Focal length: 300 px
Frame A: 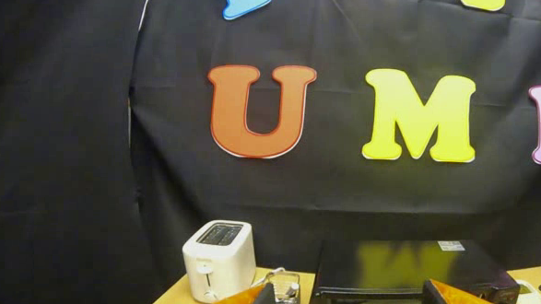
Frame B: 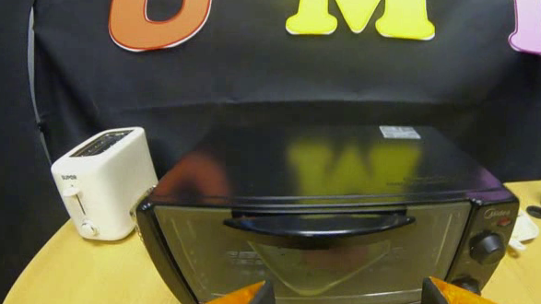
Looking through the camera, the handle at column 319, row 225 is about 0.186 m away.
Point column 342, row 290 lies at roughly 0.226 m from the camera.
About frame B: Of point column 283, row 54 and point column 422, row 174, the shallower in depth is point column 422, row 174.
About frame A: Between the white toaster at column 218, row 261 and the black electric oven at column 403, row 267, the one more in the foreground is the black electric oven.
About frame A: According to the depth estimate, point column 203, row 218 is 0.832 m from the camera.
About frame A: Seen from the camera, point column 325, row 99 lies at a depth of 0.767 m.
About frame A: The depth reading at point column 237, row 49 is 0.812 m.
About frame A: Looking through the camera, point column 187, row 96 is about 0.828 m away.
